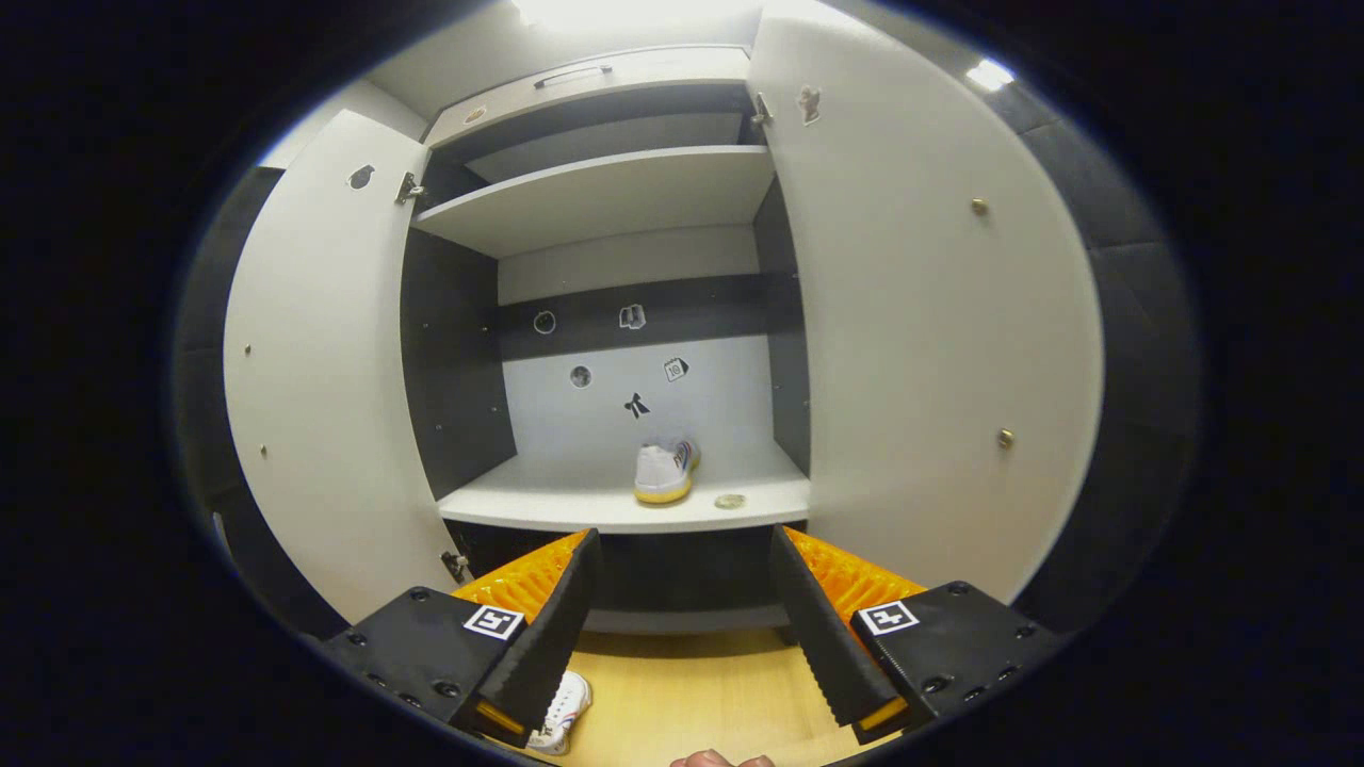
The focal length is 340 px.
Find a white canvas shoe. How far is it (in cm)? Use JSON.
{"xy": [665, 464], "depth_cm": 36.5}
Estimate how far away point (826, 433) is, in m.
0.288
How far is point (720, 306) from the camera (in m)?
0.566
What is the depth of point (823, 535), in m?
0.286
